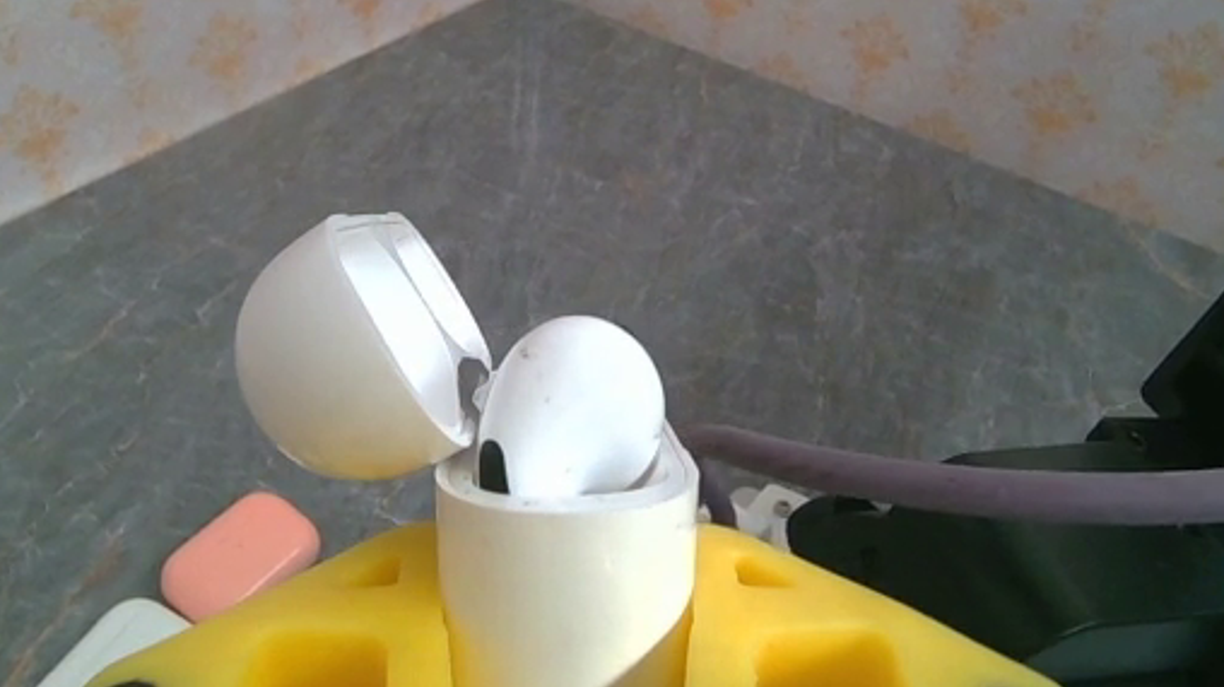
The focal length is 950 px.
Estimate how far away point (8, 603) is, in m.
0.38
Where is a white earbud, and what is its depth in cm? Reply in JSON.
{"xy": [569, 427], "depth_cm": 7.3}
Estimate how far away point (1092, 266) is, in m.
0.61
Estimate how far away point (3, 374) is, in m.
0.47
